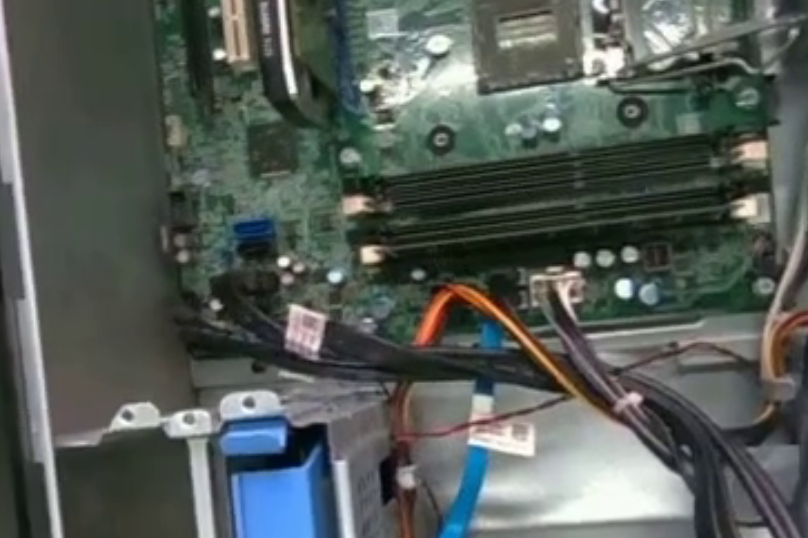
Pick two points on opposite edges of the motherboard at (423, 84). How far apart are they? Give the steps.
True size ≈ 24.4 cm
Edge pixels: (164, 92), (760, 75)
Size in the image = sqrt((760 - 164)^2 + (92 - 75)^2) = 596 px
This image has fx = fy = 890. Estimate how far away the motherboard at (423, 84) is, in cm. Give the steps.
Distance = focal length * true size / size in the image = 890 * 24.4 / 596 = 36.4 cm
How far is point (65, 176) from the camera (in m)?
0.29
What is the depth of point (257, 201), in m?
0.38
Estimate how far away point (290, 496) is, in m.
0.24
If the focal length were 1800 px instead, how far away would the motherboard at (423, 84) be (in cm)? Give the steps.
Distance = focal length * true size / size in the image = 1800 * 24.4 / 596 = 73.7 cm
